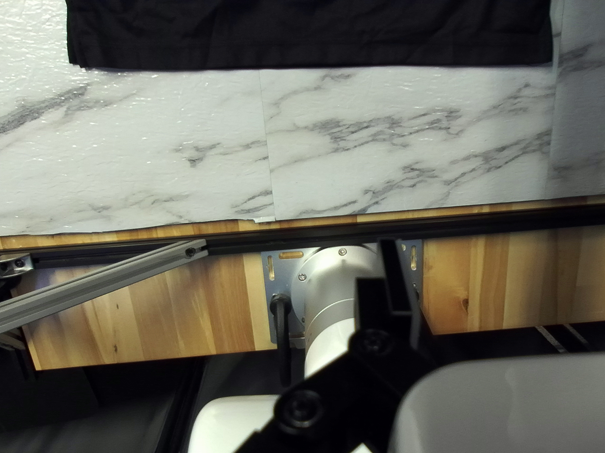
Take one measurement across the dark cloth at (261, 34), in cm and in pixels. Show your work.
Physical size ≈ 47.1 cm
Endpoints: (67, 34), (551, 34)
Size in pixels = 551 - 67 = 484 px
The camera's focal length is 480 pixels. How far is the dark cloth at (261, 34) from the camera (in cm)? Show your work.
Distance = focal length × physical size / size in pixels = 480 × 47.1 / 484 = 46.7 cm
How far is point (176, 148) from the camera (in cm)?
49.9
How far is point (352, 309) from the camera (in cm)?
40.9
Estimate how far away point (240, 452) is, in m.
0.091
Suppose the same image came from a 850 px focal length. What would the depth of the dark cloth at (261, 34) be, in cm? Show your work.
Distance = focal length × physical size / size in pixels = 850 × 47.1 / 484 = 82.7 cm
